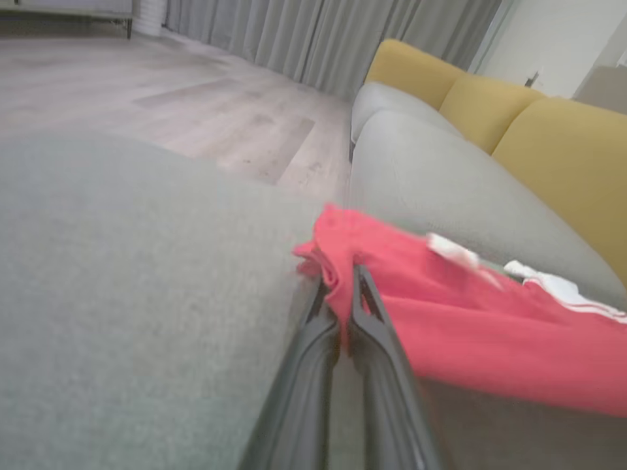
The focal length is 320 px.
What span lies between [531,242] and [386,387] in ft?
2.144

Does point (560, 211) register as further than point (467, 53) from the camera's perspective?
No

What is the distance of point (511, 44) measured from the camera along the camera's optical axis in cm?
235.6

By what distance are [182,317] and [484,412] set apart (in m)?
0.185

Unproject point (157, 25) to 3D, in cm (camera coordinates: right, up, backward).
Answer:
(-125.0, 169.2, -270.1)

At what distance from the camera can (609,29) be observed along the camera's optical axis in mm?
1363

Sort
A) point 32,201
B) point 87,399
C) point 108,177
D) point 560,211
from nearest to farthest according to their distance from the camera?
point 87,399 < point 32,201 < point 108,177 < point 560,211

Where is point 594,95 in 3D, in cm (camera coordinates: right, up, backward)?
(128.9, 64.7, -134.7)

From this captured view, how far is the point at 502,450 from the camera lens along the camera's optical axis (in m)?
0.160

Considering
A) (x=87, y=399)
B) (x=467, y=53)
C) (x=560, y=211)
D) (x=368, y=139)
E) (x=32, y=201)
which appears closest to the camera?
(x=87, y=399)

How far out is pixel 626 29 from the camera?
129.4 centimetres

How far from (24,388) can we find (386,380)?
0.155 meters

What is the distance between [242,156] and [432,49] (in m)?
2.714

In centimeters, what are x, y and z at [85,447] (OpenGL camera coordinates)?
(-8.7, -8.1, -12.2)

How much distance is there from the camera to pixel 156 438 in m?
0.130

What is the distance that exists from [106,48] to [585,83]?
8.627ft

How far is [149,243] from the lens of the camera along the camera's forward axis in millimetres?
224

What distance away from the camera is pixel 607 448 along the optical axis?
6.99 inches

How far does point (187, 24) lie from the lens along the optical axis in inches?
129.28

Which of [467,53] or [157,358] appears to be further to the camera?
[467,53]

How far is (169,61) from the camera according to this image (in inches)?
88.61

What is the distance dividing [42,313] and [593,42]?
7.313 ft

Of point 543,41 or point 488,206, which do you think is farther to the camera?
point 543,41
